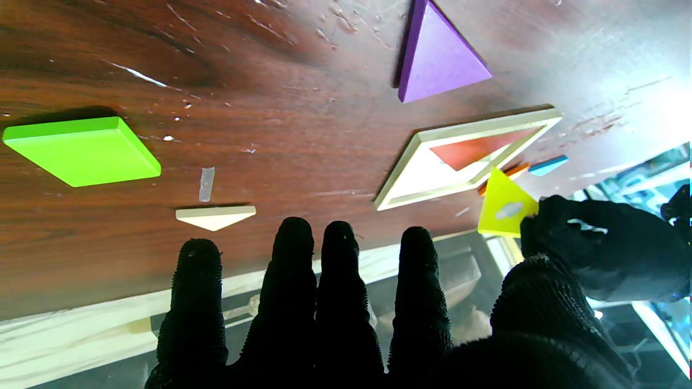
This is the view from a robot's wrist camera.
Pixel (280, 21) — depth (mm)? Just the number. 131
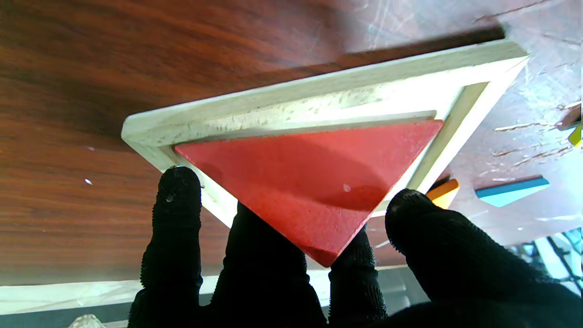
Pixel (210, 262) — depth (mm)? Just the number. 361
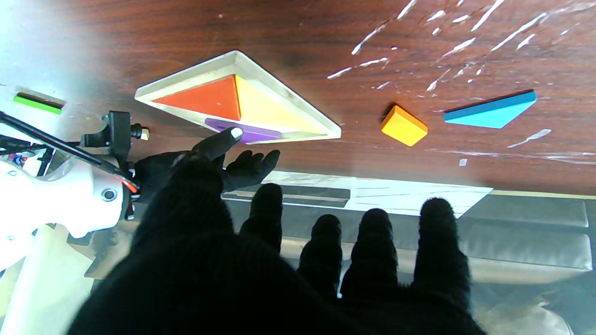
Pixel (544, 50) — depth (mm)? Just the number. 146
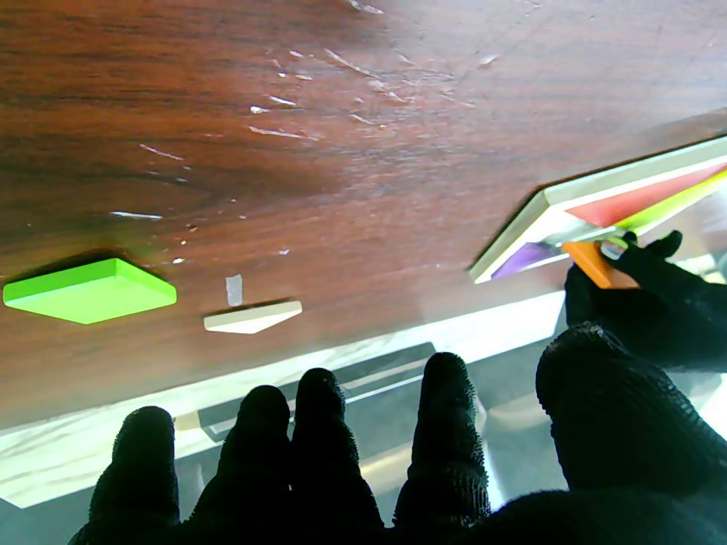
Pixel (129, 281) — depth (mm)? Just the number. 164
